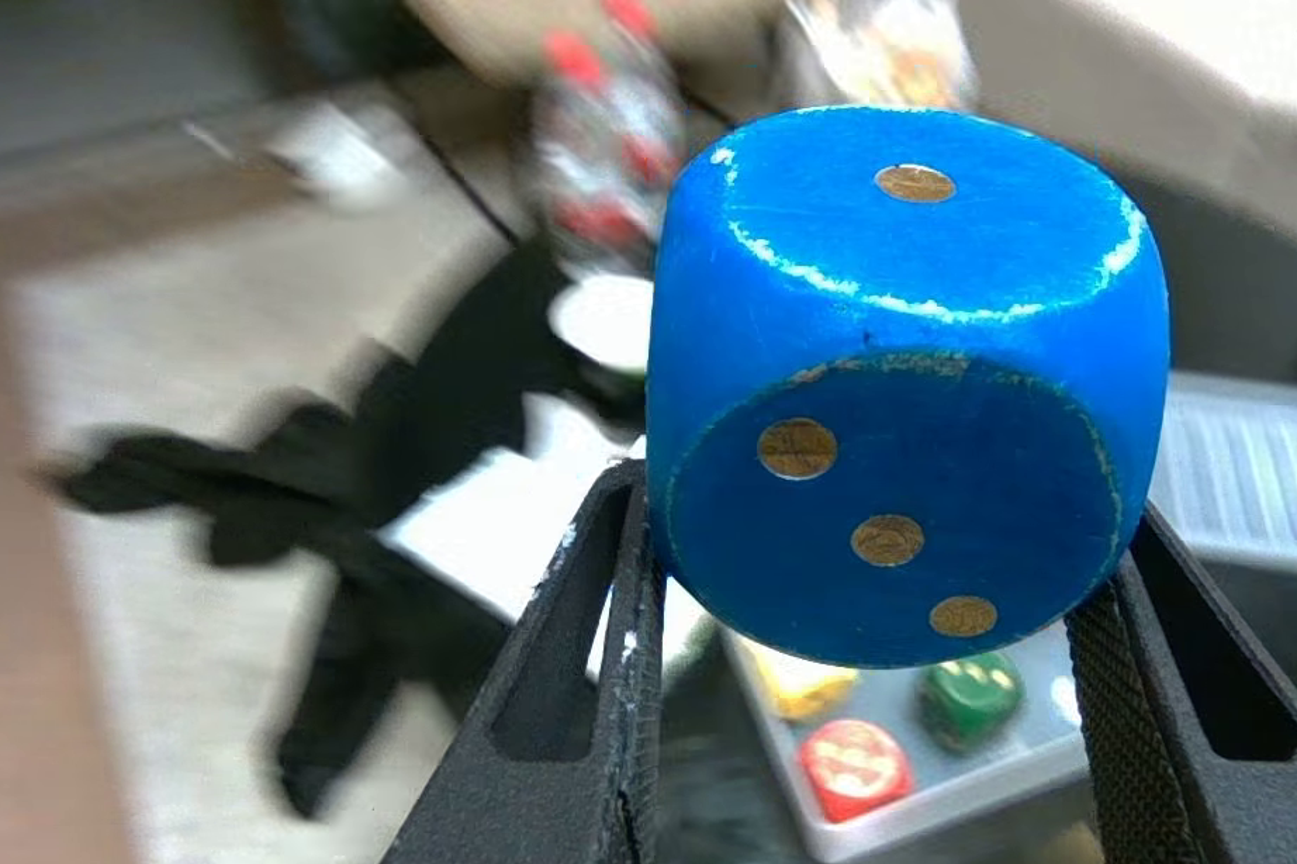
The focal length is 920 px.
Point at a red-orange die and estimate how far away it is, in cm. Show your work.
Location: (851, 757)
Edge pixels: (834, 720), (875, 808)
Span in the image = sqrt((875 - 834)^2 + (808 - 720)^2) = 97 px
Actual span ≈ 5.4 cm
Distance from the camera = focal length * actual span / span in the image = 920 * 5.4 / 97 = 51.2 cm
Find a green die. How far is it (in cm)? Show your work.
Location: (969, 691)
Edge pixels: (920, 714), (1022, 692)
Span in the image = sqrt((1022 - 920)^2 + (714 - 692)^2) = 104 px
Actual span ≈ 6.1 cm
Distance from the camera = focal length * actual span / span in the image = 920 * 6.1 / 104 = 54.0 cm
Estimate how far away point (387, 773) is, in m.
1.002
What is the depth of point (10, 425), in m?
1.364
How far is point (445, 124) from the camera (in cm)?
195.3
